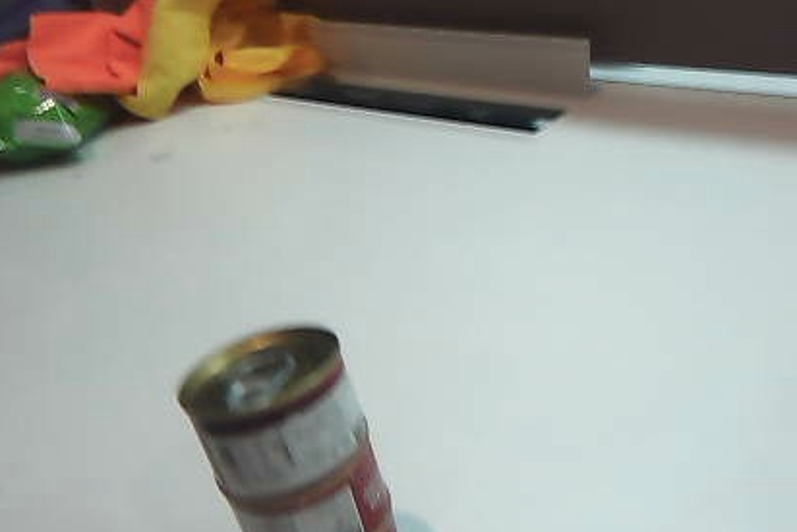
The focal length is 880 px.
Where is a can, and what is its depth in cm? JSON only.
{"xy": [273, 411], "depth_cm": 27.5}
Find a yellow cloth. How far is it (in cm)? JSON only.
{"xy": [221, 35], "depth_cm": 96.1}
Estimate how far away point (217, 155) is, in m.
0.792
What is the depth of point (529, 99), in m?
0.827
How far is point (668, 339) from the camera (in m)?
0.466
